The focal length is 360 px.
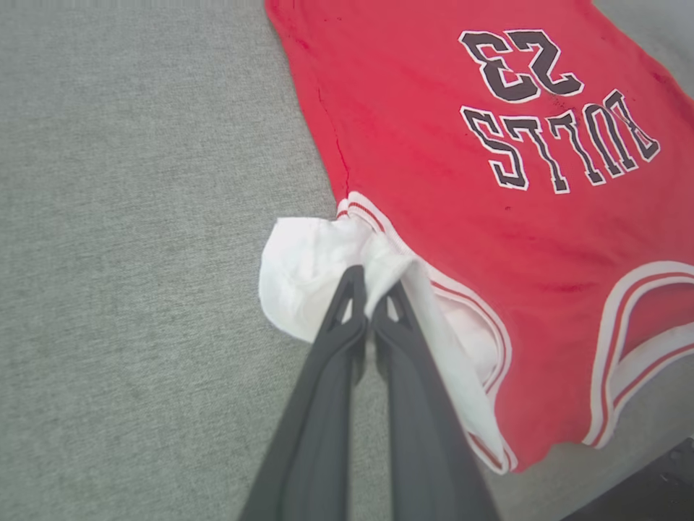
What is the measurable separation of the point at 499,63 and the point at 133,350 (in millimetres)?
304

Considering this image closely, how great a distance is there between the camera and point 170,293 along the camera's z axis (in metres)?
0.174

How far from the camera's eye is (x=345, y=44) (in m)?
0.250

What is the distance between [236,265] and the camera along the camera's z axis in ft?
0.596

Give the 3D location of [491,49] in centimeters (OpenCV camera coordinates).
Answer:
(11.6, -17.2, 26.8)

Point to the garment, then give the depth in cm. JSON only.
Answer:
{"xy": [476, 181], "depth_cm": 21.2}

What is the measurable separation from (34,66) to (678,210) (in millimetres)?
437

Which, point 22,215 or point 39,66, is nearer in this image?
point 22,215

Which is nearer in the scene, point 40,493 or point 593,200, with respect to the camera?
point 40,493

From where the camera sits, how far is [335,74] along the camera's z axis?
23.4cm

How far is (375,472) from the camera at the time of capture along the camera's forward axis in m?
0.164

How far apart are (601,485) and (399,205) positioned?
18.8cm

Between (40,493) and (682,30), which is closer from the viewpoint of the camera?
(40,493)

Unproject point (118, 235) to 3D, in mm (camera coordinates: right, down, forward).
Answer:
(-110, -12, 181)

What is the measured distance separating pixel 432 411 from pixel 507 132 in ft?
0.743

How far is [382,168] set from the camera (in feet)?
0.680

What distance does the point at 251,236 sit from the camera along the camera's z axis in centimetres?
18.7

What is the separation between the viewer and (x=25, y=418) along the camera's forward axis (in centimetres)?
15.3
